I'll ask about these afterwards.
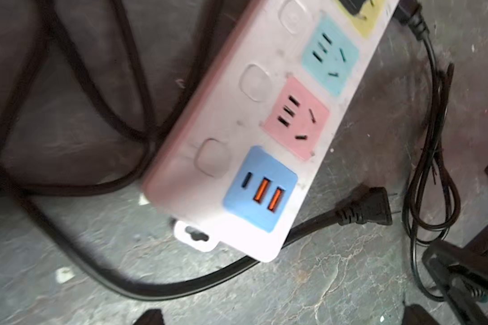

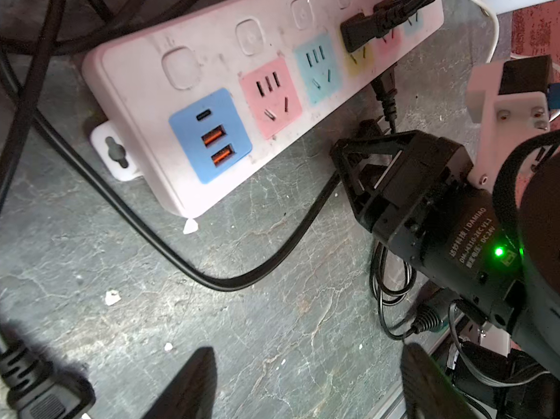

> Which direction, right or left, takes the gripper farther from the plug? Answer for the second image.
Right.
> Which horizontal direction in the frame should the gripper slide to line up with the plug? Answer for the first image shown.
Right.
